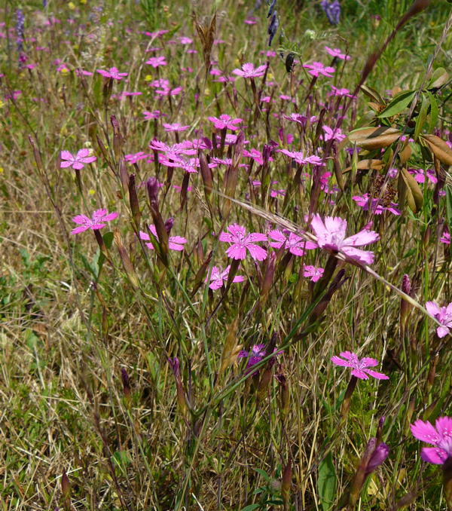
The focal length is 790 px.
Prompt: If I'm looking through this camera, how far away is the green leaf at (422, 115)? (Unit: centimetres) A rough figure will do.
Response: The distance from the camera to the green leaf at (422, 115) is 37 centimetres.

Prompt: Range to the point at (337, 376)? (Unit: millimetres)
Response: The point at (337, 376) has a depth from the camera of 449 millimetres.

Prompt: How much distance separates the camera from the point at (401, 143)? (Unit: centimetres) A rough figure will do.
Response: The point at (401, 143) appears at a camera distance of 39 centimetres.

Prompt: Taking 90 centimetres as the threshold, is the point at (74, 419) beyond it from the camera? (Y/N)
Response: N

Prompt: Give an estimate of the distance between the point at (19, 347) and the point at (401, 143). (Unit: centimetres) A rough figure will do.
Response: The real-world distance between the point at (19, 347) and the point at (401, 143) is approximately 27 centimetres.

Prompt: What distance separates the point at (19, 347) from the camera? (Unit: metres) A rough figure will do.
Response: From the viewpoint of this photo, the point at (19, 347) is 0.50 metres away.

